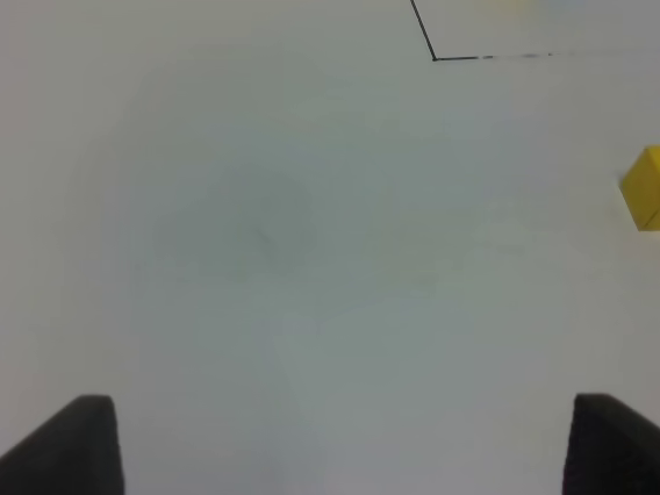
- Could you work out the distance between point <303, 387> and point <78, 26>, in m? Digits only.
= 0.323
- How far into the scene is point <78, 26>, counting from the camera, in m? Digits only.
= 0.515
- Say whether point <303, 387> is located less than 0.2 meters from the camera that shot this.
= no
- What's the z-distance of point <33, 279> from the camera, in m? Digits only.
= 0.394
